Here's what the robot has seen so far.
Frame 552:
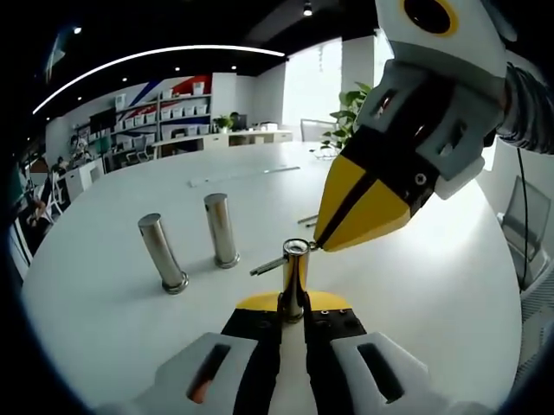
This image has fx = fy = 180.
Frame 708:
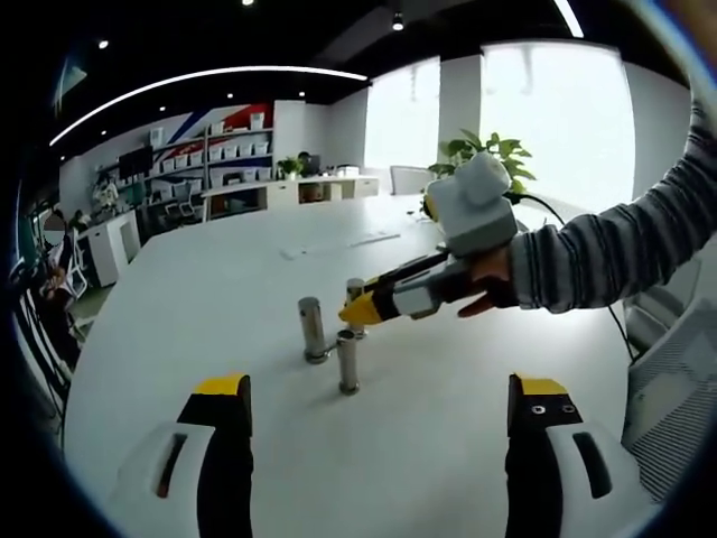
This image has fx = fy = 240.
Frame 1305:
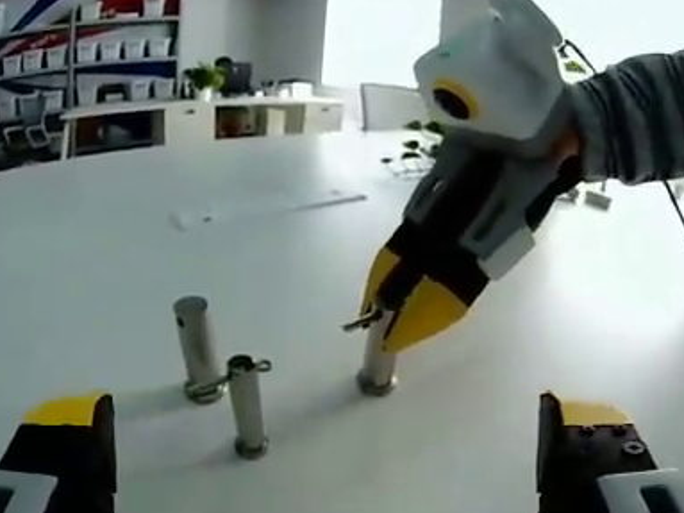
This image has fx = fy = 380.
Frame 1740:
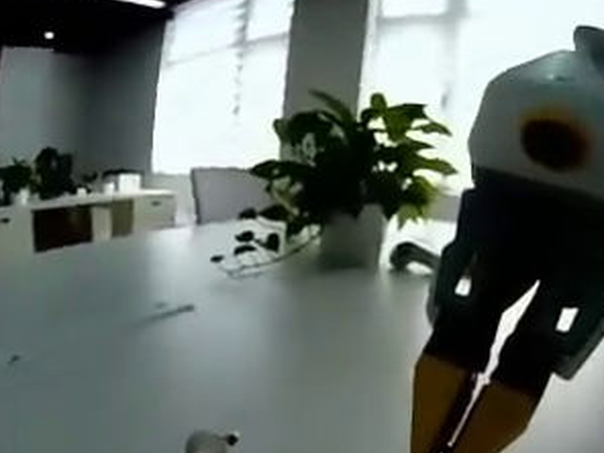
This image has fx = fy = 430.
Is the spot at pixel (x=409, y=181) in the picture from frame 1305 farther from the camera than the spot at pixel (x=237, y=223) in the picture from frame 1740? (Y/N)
N
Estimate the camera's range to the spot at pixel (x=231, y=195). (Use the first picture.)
~30.8 cm
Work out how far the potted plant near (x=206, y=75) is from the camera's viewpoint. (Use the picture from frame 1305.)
~289.9 cm
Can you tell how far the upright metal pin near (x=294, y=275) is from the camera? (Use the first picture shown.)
~9.4 cm
